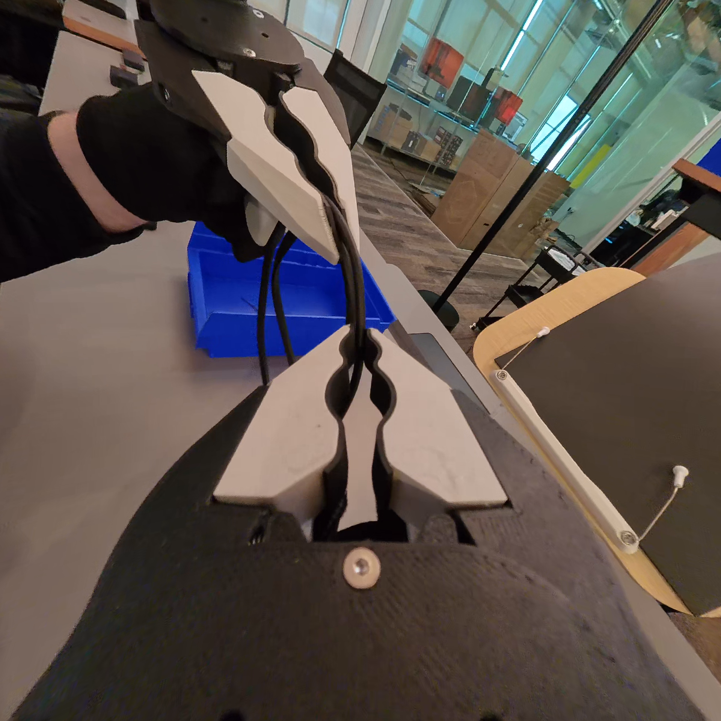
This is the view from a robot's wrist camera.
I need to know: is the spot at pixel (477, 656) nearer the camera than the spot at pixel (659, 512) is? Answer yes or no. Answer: Yes.
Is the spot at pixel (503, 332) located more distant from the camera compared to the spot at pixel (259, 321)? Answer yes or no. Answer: Yes.
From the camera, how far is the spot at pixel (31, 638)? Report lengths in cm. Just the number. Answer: 22.3
